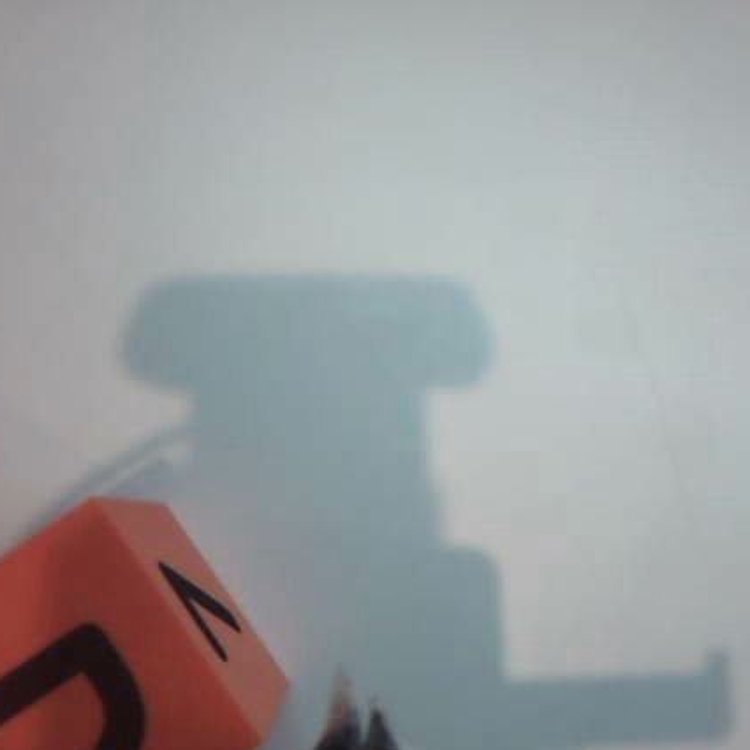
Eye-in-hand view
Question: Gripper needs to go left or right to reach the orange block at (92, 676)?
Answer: left

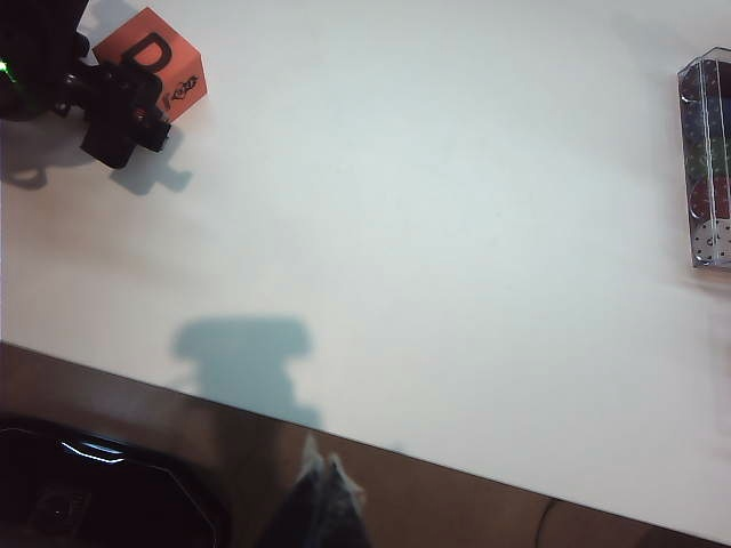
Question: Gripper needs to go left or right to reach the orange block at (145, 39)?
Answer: left

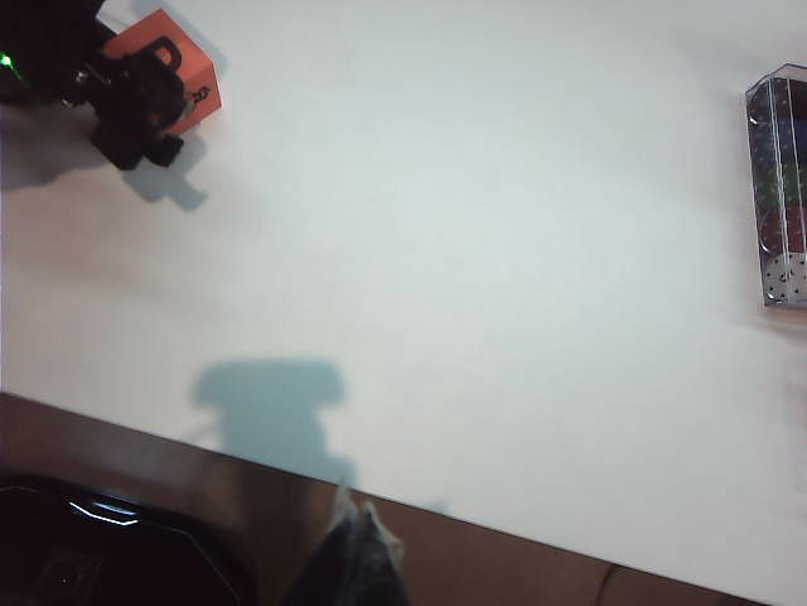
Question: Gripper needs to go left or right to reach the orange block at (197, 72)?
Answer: left

